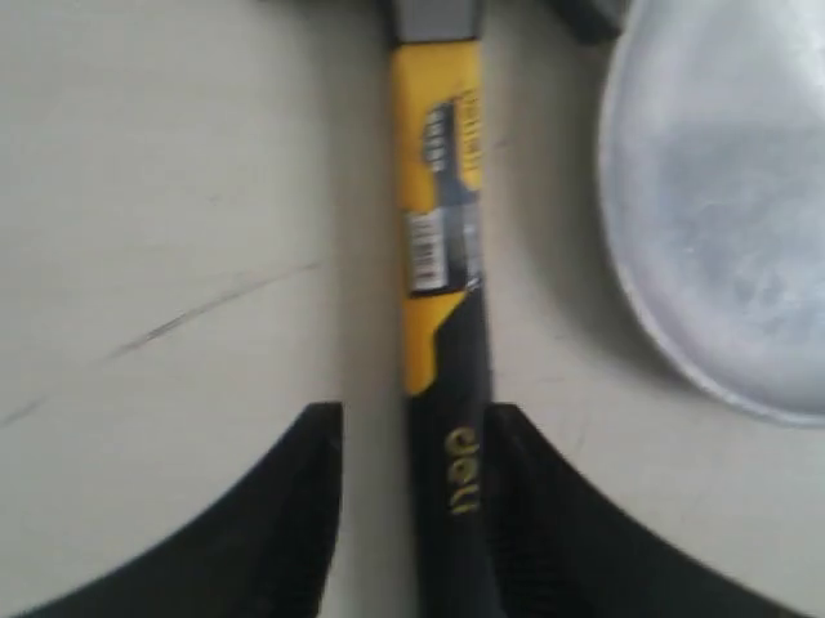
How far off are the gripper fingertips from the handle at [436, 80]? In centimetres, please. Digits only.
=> 10.9
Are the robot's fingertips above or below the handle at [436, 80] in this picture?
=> below
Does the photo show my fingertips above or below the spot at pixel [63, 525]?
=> above
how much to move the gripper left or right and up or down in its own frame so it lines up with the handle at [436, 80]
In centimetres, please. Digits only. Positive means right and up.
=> (0.6, 6.2)
